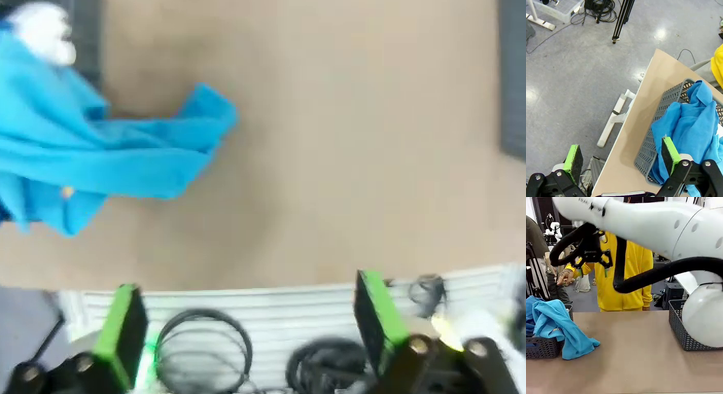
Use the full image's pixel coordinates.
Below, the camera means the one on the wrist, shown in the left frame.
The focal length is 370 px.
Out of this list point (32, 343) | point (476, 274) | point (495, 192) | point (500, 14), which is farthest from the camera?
point (32, 343)

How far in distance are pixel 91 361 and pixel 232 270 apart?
0.46m

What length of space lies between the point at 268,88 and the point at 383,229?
0.27 metres

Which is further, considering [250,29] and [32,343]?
[32,343]

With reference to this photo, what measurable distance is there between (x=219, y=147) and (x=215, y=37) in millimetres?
147

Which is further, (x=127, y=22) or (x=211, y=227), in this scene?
(x=211, y=227)

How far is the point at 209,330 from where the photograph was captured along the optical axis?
73.8cm

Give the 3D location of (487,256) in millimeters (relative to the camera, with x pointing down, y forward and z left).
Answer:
(105, 559, -385)

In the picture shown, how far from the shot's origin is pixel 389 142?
0.50 metres

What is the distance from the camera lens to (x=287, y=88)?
47.4cm

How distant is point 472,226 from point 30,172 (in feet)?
2.00

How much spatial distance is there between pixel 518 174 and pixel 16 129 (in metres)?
0.68

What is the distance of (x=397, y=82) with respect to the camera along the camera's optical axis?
0.47 m

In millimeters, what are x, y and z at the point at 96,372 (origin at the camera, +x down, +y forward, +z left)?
(48, 86, 45)

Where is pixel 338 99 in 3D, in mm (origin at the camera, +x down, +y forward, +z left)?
(-130, 480, -100)

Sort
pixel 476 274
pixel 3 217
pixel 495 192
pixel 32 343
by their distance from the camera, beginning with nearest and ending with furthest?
pixel 3 217 → pixel 495 192 → pixel 476 274 → pixel 32 343

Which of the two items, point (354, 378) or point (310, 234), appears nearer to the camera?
point (310, 234)

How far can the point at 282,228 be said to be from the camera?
0.53 metres

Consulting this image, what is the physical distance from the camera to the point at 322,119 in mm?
487

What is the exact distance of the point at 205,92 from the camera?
18.40 inches

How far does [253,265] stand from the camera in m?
0.55

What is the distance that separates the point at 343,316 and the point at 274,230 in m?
0.33

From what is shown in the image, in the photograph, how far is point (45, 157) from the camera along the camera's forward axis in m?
0.30
